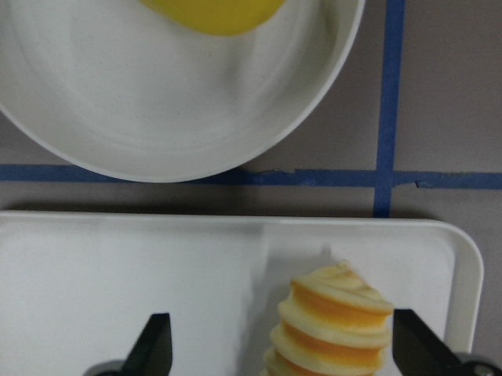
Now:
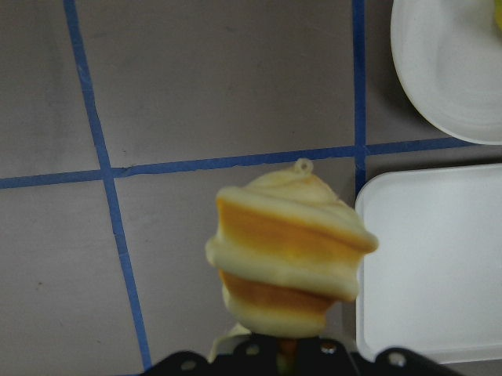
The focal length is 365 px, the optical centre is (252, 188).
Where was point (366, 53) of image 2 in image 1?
out of view
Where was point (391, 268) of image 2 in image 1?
[44, 365]
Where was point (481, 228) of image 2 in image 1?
[181, 317]
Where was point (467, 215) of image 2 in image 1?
[154, 293]
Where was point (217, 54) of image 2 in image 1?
out of view
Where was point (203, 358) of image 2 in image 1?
on the gripper
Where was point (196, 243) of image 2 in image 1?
out of view
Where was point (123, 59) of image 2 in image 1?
out of view
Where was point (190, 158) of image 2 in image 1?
out of view
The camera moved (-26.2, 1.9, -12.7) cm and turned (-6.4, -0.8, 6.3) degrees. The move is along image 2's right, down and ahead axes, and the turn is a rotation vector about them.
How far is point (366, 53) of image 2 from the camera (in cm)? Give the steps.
Match in image 1: out of view, so can't triangulate
Depth by eye ≈ 31.6 cm
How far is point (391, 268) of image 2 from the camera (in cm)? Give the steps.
Match in image 1: (44, 365)
Lens distortion: small
Without the rotation = (44, 365) rotated by (6.4, 0.8, -6.3) degrees = (78, 336)
Disparity in x = 78 - 391 = -313 px
Pixels from centre = 78 - 252 = -174 px
Depth = (focal length * move right - pixels from centre * move ahead) / disparity = (365 * (-26.2) - (-174) * (-12.7)) / (-313) = (-9563 - 2209.8) / (-313) = -11772.8 / (-313) = 37.6 cm
